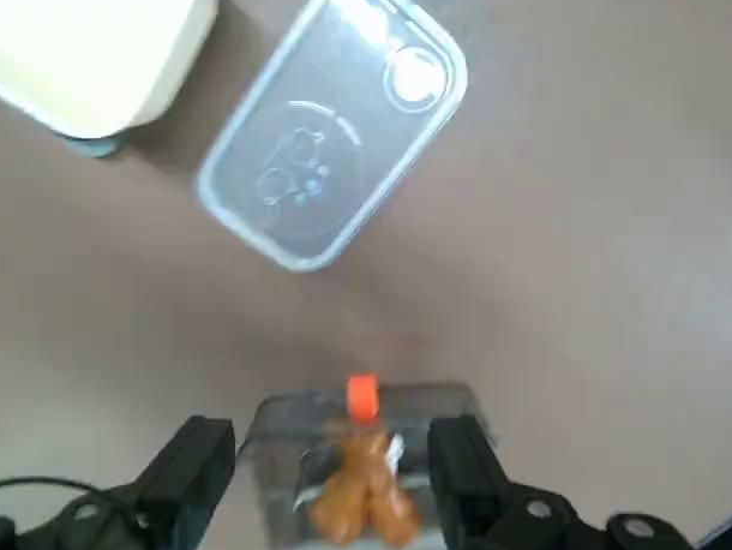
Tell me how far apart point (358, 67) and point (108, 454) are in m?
0.385

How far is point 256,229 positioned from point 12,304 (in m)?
0.207

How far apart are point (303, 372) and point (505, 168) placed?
0.222m

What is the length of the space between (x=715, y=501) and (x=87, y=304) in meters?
0.574

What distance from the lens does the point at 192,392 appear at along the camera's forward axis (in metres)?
0.386

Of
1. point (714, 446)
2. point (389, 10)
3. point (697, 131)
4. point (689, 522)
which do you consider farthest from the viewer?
point (689, 522)

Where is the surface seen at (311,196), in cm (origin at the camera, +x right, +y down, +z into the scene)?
(-3.9, -5.6, 33.2)

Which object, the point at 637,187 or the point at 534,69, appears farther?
the point at 637,187

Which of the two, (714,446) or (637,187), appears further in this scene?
(714,446)

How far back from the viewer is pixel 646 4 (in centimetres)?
29.3

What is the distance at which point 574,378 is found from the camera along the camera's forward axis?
0.381 metres

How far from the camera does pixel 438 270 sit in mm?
351

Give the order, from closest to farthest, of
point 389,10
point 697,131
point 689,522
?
point 389,10, point 697,131, point 689,522

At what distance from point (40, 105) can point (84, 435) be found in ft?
0.977

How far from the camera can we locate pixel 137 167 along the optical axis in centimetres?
32.7

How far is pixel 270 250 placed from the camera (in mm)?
345

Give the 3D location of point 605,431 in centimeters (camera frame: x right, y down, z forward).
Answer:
(20.7, 13.6, 39.8)

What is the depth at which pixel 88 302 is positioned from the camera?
36.0 centimetres

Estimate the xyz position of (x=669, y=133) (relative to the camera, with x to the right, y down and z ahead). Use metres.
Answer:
(0.208, -0.097, 0.318)

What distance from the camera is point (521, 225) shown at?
33.9cm

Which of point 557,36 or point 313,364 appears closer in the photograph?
point 557,36

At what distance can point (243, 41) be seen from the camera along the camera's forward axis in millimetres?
300

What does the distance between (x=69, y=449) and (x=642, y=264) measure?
50.3 cm
